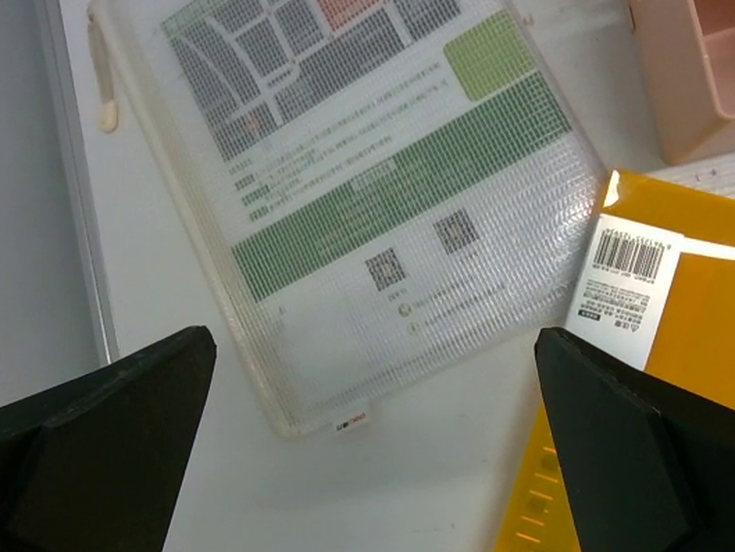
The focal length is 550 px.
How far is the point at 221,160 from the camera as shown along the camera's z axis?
0.34m

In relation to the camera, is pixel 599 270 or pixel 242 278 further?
pixel 242 278

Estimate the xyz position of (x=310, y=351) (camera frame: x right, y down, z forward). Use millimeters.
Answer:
(-34, 45, 326)

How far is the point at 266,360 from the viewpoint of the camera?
0.34 meters

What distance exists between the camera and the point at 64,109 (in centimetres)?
40.6

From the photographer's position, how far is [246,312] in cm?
33.8

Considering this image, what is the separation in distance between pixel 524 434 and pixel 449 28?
228mm

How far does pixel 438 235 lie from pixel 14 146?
363 mm

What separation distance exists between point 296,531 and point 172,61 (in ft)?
1.00

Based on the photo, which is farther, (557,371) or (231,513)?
(231,513)

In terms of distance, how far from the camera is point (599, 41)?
0.28 meters

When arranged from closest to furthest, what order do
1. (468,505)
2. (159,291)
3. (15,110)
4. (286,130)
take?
(468,505) < (286,130) < (159,291) < (15,110)

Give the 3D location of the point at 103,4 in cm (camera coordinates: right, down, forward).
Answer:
(-17.8, -18.3, 37.3)

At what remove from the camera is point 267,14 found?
1.102 feet

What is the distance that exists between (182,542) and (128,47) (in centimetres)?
32.7

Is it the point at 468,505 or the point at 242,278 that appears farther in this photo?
the point at 242,278

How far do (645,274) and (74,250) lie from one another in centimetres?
44.3

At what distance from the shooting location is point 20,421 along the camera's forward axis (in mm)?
86

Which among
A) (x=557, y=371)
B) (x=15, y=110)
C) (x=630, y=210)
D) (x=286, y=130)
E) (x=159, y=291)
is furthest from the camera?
(x=15, y=110)

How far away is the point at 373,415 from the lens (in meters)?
0.32

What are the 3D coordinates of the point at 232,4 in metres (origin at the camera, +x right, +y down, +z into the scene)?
(-0.084, -0.170, 0.343)

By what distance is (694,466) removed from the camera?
70mm

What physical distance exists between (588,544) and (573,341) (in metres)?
0.04
